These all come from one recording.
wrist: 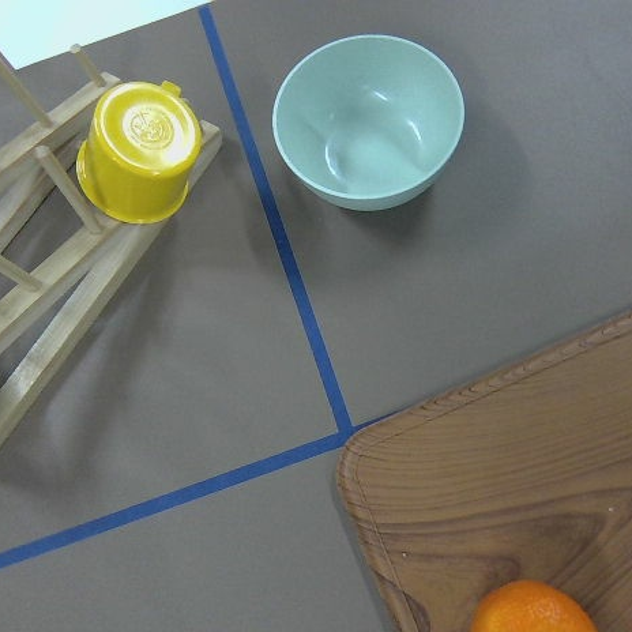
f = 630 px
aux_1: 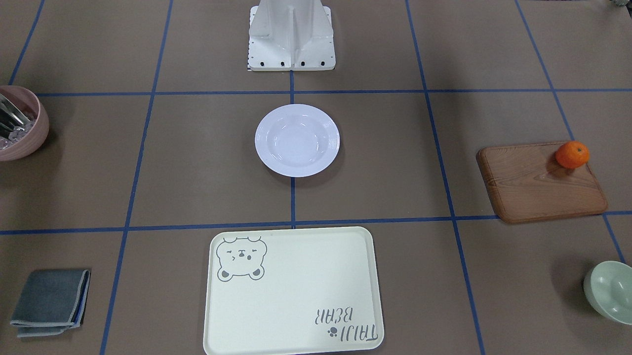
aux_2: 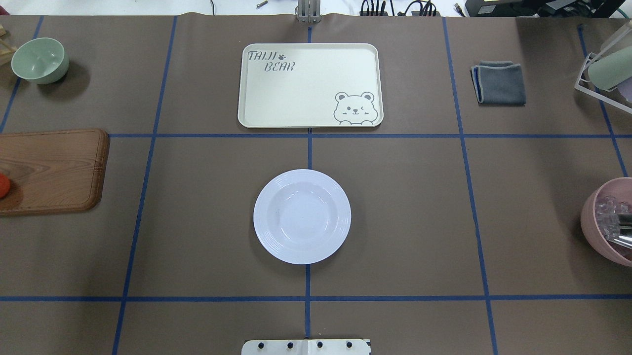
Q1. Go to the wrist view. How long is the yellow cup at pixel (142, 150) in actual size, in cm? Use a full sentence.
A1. The actual length of the yellow cup at pixel (142, 150) is close to 9.6 centimeters.

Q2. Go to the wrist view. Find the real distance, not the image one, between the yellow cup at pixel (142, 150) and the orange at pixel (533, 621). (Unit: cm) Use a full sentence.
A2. Measured in 3D, the distance from the yellow cup at pixel (142, 150) to the orange at pixel (533, 621) is 34.9 centimeters.

